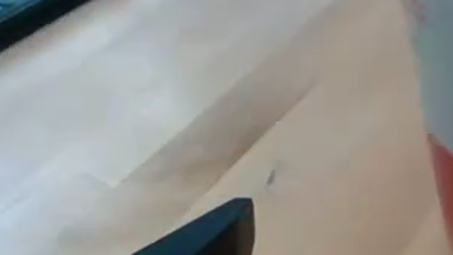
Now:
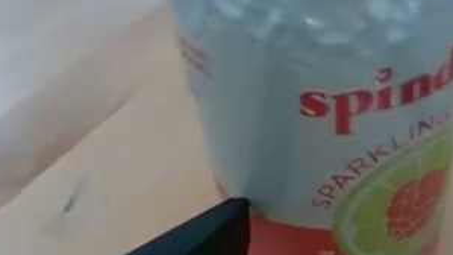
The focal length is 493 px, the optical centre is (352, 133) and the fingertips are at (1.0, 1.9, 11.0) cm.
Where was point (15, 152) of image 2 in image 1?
[221, 137]
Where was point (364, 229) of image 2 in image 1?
out of view
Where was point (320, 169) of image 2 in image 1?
out of view
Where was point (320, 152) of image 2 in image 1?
out of view
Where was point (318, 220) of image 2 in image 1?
out of view
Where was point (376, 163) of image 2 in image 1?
out of view
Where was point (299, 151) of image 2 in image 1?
out of view
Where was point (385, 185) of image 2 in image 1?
out of view
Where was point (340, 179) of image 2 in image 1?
out of view
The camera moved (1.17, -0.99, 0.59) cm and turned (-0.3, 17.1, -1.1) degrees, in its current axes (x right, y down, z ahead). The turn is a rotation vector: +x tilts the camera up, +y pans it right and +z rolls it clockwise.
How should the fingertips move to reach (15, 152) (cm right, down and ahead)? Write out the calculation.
In image 1: (221, 137)
Lens distortion: small, but there's too little parallax to triangulate reliably
Depth by eye ≈ 20.6 cm
Right of the camera ≈ -14.3 cm
Down from the camera ≈ 0.8 cm
Offset = (right, down, depth) - fingertips = (-14.3, 0.8, 20.6) - (1.0, 1.9, 11.0) = (-15.3, -1.1, 9.6) cm
Between the fingers? no
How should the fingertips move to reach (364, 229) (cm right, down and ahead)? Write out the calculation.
In image 1: out of view, so can't triangulate
Depth by eye ≈ 11.1 cm
Right of the camera = (x - centre x) · depth / focal length = (364 - 352) · 11.1 / 493 = 0.3 cm
Down from the camera = (y - centre y) · depth / focal length = (229 - 133) · 11.1 / 493 = 2.2 cm
Offset = (right, down, depth) - fingertips = (0.3, 2.2, 11.1) - (1.0, 1.9, 11.0) = (-0.7, 0.3, 0.1) cm
Between the fingers? yes
